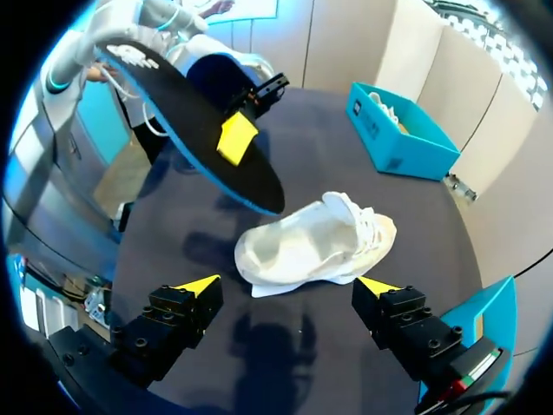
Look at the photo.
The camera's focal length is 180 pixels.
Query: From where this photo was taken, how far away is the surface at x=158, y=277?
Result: Close to 277 mm.
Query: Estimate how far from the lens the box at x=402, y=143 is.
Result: 352 mm from the camera.
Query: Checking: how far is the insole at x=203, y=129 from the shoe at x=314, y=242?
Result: The distance is about 204 mm.
